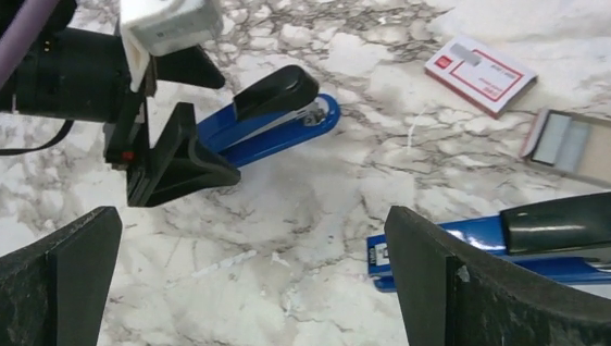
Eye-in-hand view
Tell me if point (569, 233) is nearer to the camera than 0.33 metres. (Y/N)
Y
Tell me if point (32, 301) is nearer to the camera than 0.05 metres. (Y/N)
N
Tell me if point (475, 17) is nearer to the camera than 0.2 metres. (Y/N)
N
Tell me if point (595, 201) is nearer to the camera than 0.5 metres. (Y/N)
Y
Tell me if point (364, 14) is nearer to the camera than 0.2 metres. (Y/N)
N
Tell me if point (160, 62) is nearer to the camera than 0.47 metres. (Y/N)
Y
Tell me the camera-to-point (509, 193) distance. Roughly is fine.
roughly 0.32 metres
